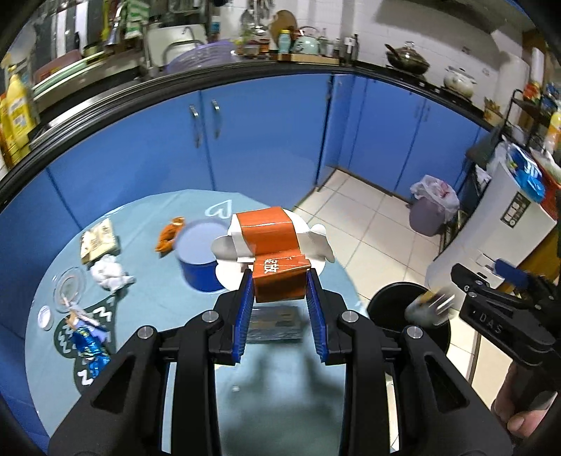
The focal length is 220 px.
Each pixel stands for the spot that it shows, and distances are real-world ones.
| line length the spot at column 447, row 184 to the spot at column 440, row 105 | 504 mm. |
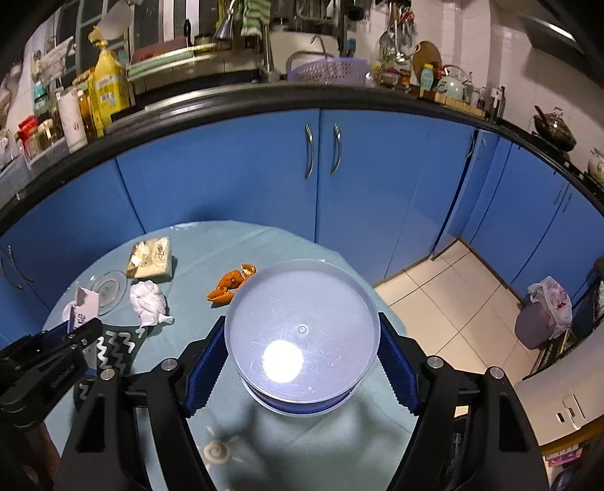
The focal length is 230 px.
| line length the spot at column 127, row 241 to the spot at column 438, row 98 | 868 mm. |
